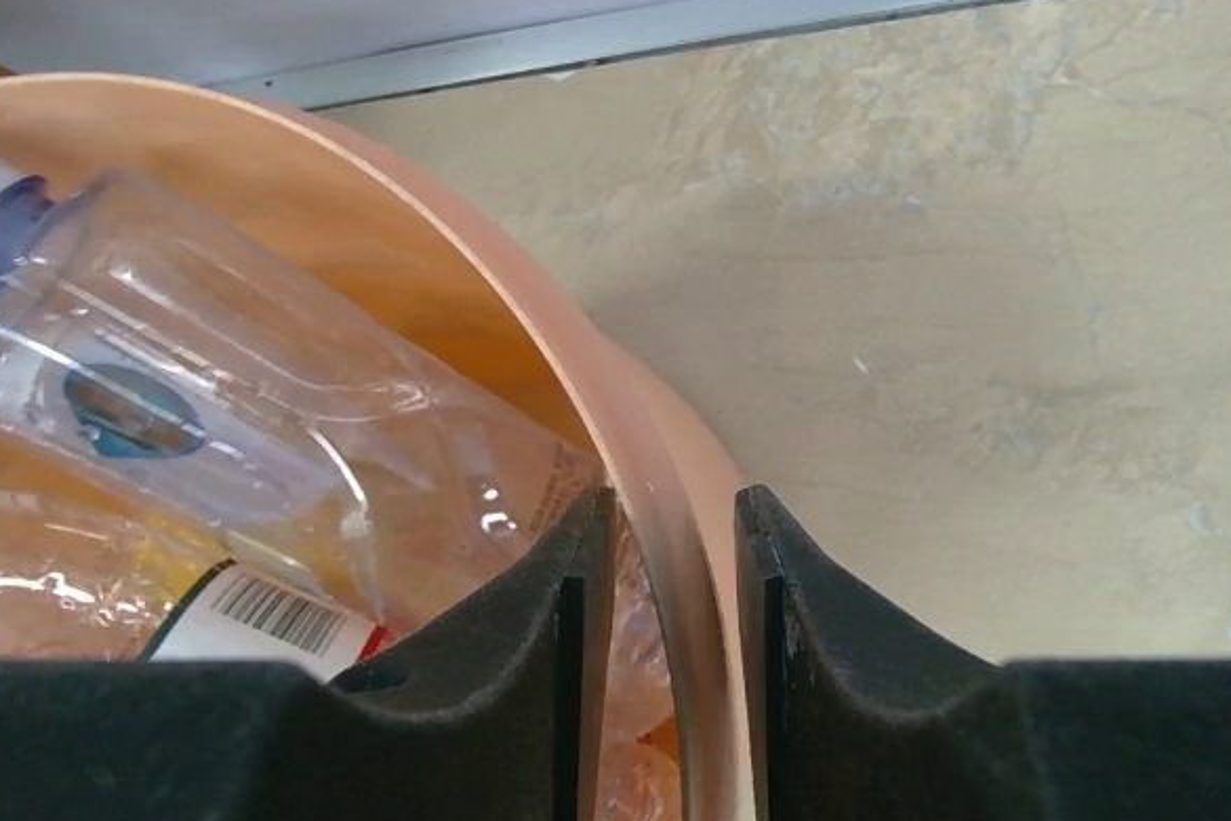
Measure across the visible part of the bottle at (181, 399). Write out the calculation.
Actual span ≈ 5.4 cm
Edge pixels: (131, 500), (259, 247)
Span in the image = √((259 − 131)² + (500 − 247)²) = 284 px
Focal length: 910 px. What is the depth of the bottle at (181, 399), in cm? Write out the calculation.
Depth = focal length × actual span ÷ span in the image = 910 × 5.4 ÷ 284 = 17.3 cm
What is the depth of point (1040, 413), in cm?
35.0
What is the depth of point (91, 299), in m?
0.162
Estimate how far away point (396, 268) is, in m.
0.191
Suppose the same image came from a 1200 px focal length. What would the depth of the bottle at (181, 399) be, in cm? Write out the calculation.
Depth = focal length × actual span ÷ span in the image = 1200 × 5.4 ÷ 284 = 22.8 cm
